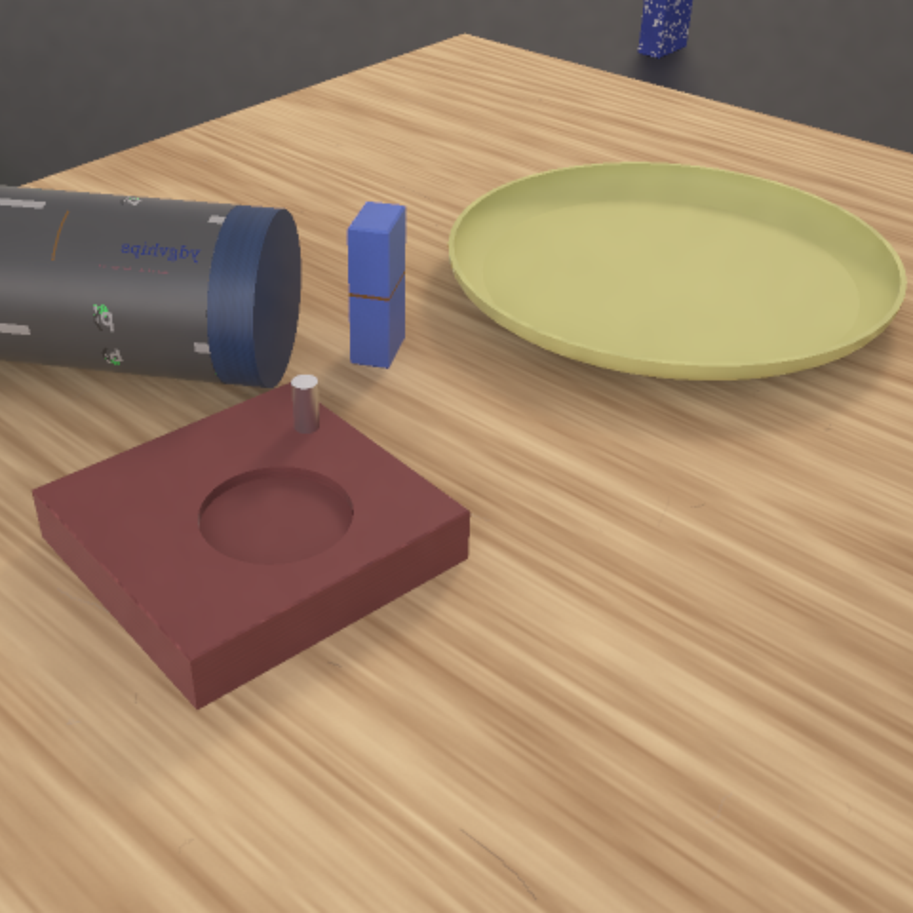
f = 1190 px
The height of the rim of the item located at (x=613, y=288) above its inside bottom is 12 millimeters.
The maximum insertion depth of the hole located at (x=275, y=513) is 4 millimeters.
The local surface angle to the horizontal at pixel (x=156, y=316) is 78°.
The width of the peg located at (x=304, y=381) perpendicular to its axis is 8 millimeters.
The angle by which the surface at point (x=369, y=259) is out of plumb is 0°.
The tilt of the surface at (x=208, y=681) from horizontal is 90°.
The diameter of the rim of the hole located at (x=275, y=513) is 43 millimeters.
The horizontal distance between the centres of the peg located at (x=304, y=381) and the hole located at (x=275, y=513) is 42 millimeters.
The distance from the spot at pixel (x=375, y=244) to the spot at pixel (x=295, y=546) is 120 millimeters.
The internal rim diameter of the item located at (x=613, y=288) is 168 millimeters.
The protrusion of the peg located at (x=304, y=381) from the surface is 16 millimeters.
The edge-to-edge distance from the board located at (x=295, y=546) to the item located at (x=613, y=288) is 85 millimeters.
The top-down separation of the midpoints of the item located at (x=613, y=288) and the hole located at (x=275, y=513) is 218 millimeters.
